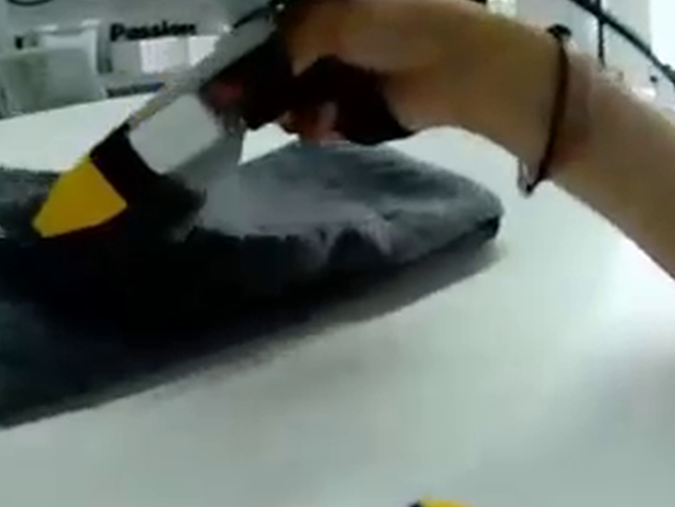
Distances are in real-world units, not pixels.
The estimated distance from the spot at (265, 401) to the spot at (166, 420) is 4.3 centimetres.
Compared with the spot at (166, 420), the spot at (171, 66) is farther from the lens by 206.8 centimetres.
The direct distance between the spot at (508, 270) and the spot at (304, 6) works out to 23.5 centimetres.
From where the picture was taken, the spot at (275, 442) is about 18.8 centimetres away.
